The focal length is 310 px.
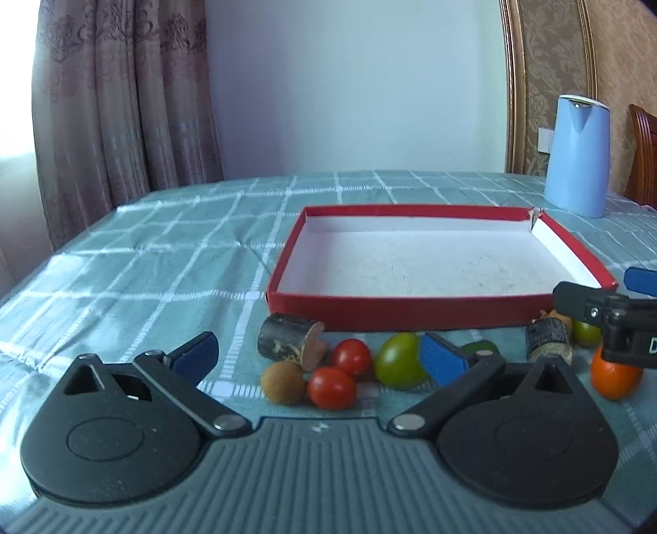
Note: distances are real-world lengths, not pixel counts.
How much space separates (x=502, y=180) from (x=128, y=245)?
2.524ft

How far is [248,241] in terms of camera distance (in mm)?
375

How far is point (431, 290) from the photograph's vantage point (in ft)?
0.848

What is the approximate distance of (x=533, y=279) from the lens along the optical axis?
25.8 cm

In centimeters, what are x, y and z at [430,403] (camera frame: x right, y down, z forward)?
(2.8, 3.6, 6.6)

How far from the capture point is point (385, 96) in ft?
3.404

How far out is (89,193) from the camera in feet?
2.412

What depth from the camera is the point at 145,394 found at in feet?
0.265

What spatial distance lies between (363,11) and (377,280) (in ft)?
3.789

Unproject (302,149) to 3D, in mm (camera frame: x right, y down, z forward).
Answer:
(-76, -463, 1224)

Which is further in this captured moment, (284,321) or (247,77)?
(247,77)

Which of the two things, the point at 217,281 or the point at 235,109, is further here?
the point at 235,109

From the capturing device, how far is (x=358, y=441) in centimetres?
5.5

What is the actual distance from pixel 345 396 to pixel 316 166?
118.2 cm

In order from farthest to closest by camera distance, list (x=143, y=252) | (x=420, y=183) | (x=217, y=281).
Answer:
(x=420, y=183)
(x=143, y=252)
(x=217, y=281)

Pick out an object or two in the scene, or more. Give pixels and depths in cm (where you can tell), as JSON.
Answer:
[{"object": "green tomato", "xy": [398, 366], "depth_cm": 16.2}, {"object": "brown longan", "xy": [284, 383], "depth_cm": 16.1}, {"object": "orange fruit", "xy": [614, 380]}, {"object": "wooden chair", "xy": [643, 156]}, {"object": "red tray", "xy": [411, 316], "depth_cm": 21.0}]

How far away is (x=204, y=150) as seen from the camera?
1271 millimetres

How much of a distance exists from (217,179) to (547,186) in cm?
130.8
